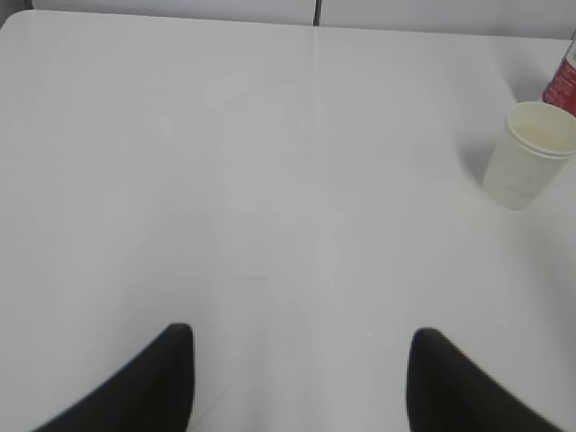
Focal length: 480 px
Operator: from the fingertips, is the cup under 700 millimetres away
Robot: Yep.
